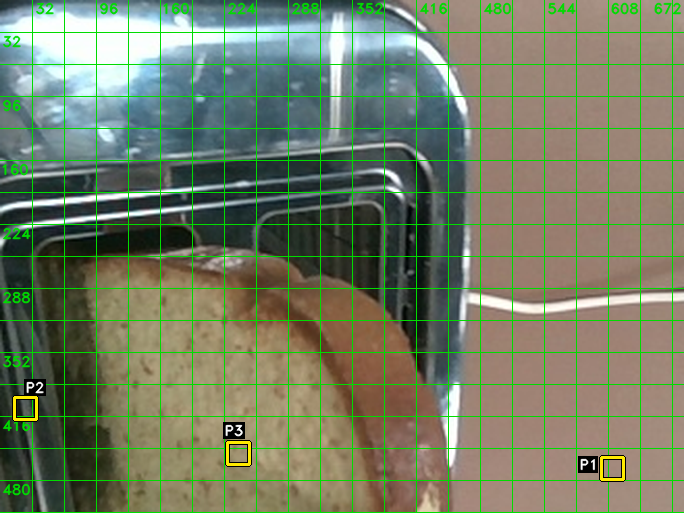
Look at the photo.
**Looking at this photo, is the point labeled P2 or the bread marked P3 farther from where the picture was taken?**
point labeled P2

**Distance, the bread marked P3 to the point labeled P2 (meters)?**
0.060

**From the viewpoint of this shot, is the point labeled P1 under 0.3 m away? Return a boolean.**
false

